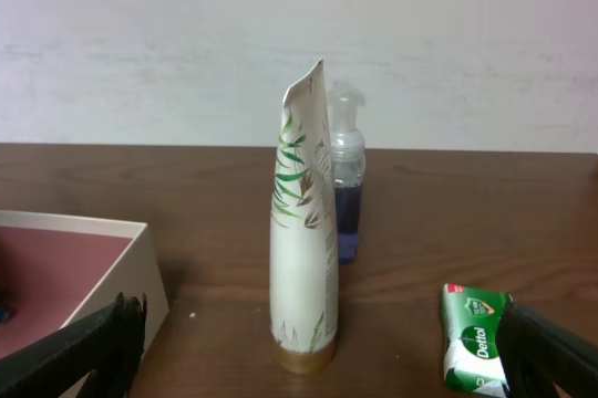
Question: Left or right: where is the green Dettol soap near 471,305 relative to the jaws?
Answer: Right.

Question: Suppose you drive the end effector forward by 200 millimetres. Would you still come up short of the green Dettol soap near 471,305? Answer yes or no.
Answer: No.

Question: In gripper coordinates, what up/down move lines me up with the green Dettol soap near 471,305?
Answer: 130 millimetres down.

